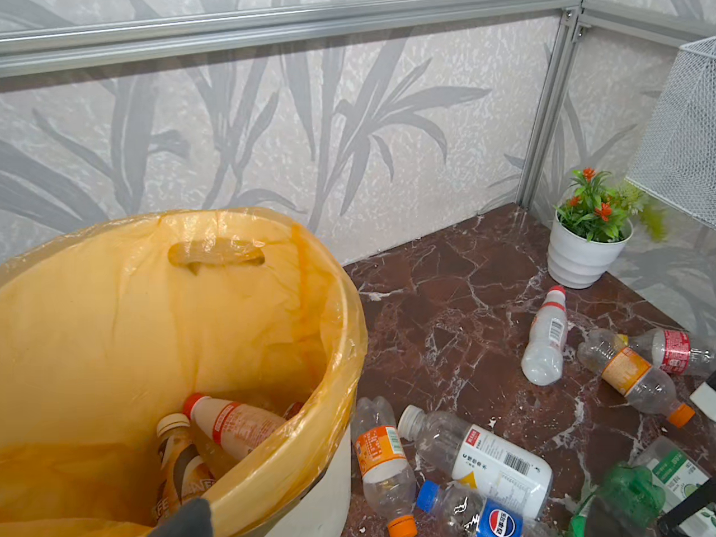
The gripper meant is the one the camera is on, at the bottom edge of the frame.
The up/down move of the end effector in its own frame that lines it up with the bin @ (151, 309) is 78 mm down.
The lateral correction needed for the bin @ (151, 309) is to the left.
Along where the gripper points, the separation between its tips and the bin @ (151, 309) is 259 mm.
